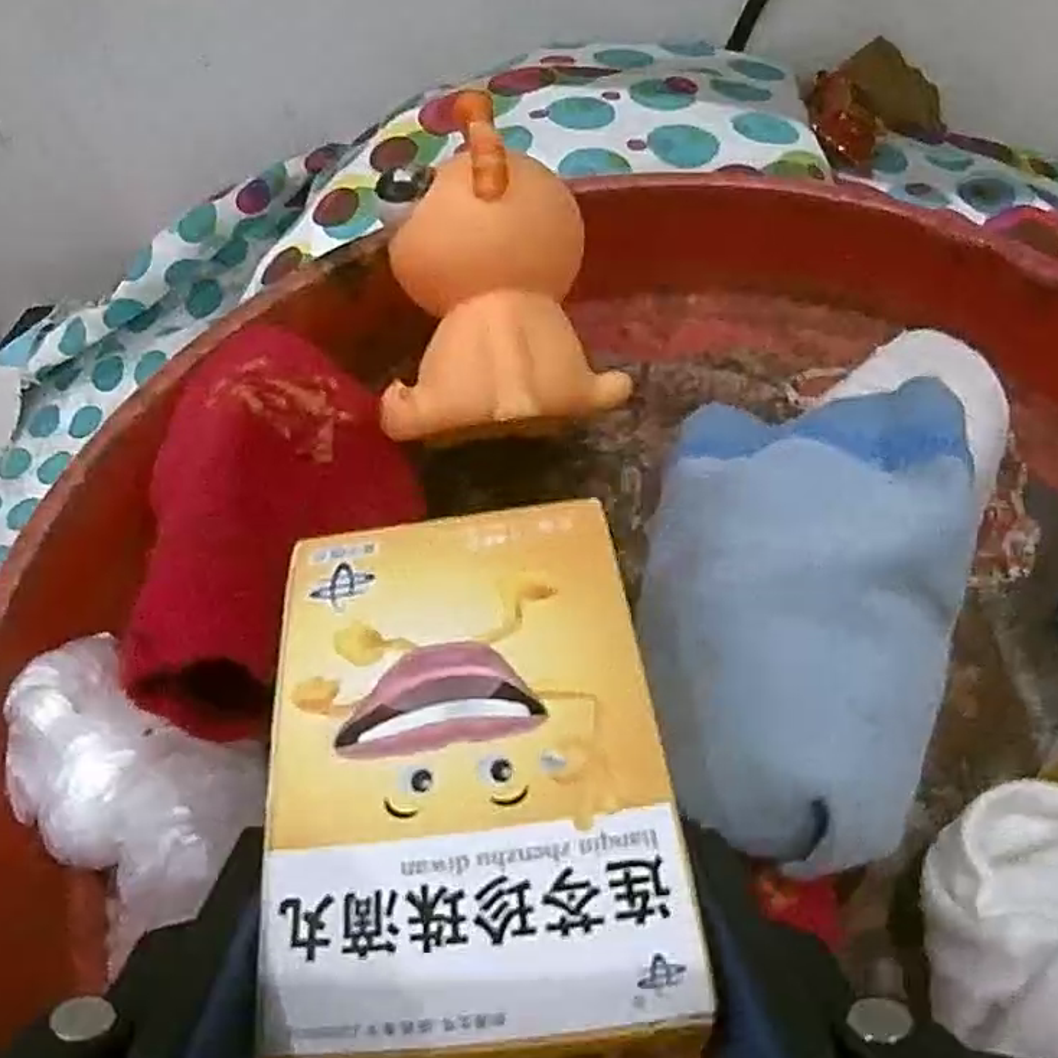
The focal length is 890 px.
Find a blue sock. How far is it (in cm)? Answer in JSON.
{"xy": [809, 561], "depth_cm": 13.8}
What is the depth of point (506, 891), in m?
0.100
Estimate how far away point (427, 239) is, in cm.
18.2
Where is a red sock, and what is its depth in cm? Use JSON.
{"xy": [273, 451], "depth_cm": 16.7}
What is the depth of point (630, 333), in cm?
24.7
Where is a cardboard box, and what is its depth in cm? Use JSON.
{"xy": [480, 920], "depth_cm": 9.8}
